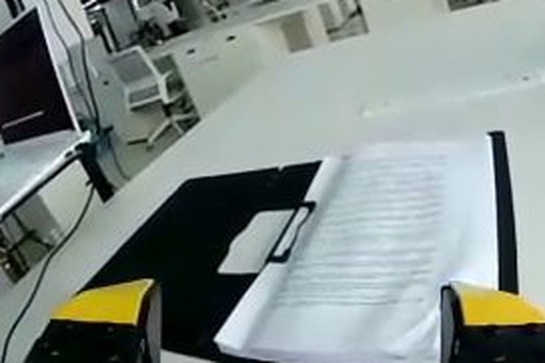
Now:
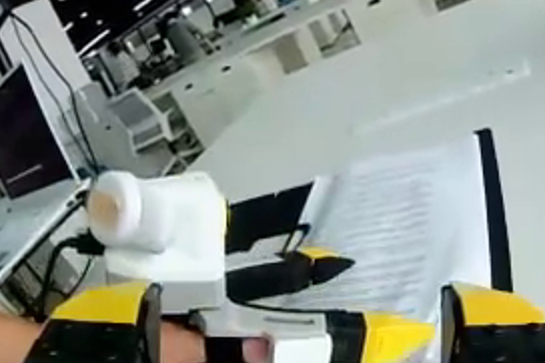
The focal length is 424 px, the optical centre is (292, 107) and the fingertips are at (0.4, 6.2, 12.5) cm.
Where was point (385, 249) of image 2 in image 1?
[395, 237]
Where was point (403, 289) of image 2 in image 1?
[412, 278]
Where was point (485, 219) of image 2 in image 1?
[494, 218]
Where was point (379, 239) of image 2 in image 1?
[389, 226]
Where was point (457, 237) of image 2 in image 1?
[467, 232]
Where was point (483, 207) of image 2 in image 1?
[493, 206]
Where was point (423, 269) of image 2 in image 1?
[432, 260]
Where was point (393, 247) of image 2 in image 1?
[403, 235]
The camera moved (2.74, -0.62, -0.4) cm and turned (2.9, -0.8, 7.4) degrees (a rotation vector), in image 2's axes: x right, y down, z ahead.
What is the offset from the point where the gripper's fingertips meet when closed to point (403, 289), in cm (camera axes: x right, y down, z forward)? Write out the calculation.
In image 1: (412, 278)
Lens distortion: significant, but it mostly cancels in the depth
Without the rotation = (412, 278) rotated by (-2.9, 0.8, -7.4) degrees = (444, 286)
Parallax in x = 444 - 403 = 41 px
Pixels from centre = 444 - 292 = 152 px
Depth = (focal length * move right - pixels from centre * move ahead) / parallax = (424 * 2.74 - 152 * (-0.4)) / 41 = (1161.76 - (-60.8)) / 41 = 1222.56 / 41 = 29.8 cm
Right of the camera ≈ 8.6 cm
Down from the camera ≈ 14.0 cm
From the fingertips = (right, down, depth) - fingertips = (8.6, 14.0, 29.8) - (0.4, 6.2, 12.5) = (8.2, 7.8, 17.3) cm
Is that point where the fingertips would close? no
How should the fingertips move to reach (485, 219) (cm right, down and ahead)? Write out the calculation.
In image 1: (494, 218)
Lens distortion: too large to triangulate
Depth by eye ≈ 32.0 cm
Right of the camera ≈ 16.2 cm
Down from the camera ≈ 9.3 cm
From the fingertips = (right, down, depth) - fingertips = (16.2, 9.3, 32.0) - (0.4, 6.2, 12.5) = (15.8, 3.1, 19.5) cm
Is that point where the fingertips would close? no
